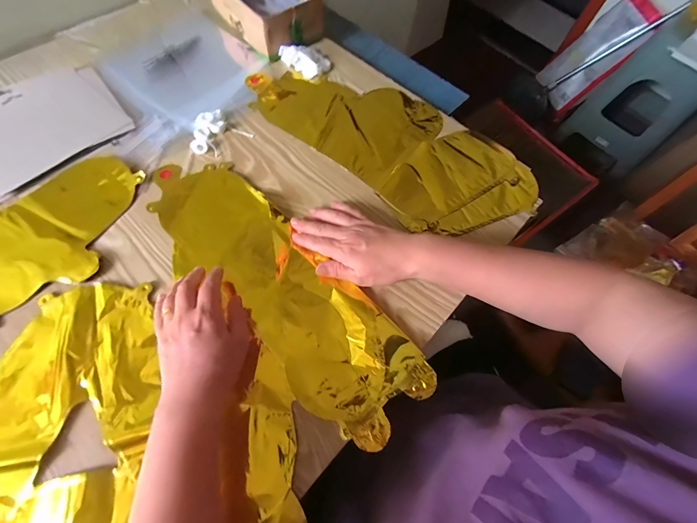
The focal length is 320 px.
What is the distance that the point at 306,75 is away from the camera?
21.88 inches

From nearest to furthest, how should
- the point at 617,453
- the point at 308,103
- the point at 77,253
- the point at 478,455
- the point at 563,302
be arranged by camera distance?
the point at 617,453 → the point at 478,455 → the point at 563,302 → the point at 77,253 → the point at 308,103

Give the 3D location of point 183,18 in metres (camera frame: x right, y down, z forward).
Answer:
(-0.311, -0.459, 0.598)

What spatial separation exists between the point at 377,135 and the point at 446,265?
263mm

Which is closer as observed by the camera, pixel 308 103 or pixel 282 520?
pixel 282 520

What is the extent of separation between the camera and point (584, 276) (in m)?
0.310

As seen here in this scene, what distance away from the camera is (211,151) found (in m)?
0.467

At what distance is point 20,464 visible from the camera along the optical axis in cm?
29.2

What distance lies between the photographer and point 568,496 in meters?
0.186

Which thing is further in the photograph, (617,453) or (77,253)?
(77,253)

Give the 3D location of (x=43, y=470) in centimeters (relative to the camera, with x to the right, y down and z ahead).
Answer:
(-28.6, 19.6, 29.7)

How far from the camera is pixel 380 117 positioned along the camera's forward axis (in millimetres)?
517

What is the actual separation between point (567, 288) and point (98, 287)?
1.679 ft

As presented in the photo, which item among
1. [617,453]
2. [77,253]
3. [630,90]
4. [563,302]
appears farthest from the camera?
[630,90]

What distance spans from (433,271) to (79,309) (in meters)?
0.401

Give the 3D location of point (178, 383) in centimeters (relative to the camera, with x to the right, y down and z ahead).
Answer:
(-14.8, 10.6, 27.5)

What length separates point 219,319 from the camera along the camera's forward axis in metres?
0.309

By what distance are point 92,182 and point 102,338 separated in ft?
0.731

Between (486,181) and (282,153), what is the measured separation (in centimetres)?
30.8

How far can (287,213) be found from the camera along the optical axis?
42.8 centimetres

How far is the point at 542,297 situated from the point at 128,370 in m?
0.441

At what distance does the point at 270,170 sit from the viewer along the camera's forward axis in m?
0.464
